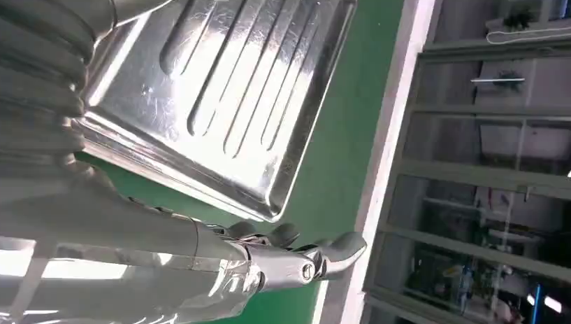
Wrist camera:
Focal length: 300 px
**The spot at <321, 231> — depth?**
~61.7 cm

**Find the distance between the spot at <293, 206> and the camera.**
~53.4 cm

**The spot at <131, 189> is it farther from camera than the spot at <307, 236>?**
no

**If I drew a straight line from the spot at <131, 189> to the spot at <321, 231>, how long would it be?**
~40.2 cm

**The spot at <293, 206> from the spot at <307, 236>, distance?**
~8.5 cm

